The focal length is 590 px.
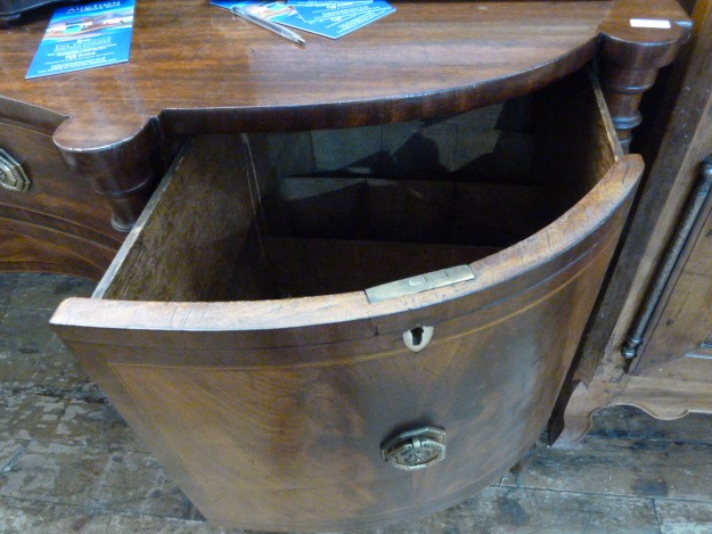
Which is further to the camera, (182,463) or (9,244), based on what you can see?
(9,244)

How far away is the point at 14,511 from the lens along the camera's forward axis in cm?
88

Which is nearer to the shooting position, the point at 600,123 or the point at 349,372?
the point at 349,372

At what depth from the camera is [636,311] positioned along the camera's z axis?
0.71 meters

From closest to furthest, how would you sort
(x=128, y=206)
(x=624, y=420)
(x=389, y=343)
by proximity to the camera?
(x=389, y=343) → (x=128, y=206) → (x=624, y=420)

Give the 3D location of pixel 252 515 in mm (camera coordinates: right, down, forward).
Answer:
(-96, 231, 548)

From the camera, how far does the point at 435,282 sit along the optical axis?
341 millimetres

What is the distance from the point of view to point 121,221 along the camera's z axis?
0.55 meters

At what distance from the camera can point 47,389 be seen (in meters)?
1.04

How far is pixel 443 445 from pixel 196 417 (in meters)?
0.18

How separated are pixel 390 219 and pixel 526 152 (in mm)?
222

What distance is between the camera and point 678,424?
0.93 m

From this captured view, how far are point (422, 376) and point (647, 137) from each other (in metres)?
0.42

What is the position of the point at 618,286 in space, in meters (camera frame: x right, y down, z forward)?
(0.31, 0.02, 0.70)

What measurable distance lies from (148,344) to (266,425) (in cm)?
11

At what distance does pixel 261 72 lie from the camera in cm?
53

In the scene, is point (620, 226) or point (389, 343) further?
point (620, 226)

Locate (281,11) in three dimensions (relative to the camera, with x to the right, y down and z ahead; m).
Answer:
(-0.08, -0.27, 0.62)

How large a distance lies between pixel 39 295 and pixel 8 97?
2.67ft

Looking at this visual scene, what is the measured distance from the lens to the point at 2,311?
119 cm

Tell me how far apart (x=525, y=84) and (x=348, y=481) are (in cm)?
37

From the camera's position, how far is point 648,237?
0.64m

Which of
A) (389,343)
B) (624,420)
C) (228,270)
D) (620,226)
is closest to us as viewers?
(389,343)
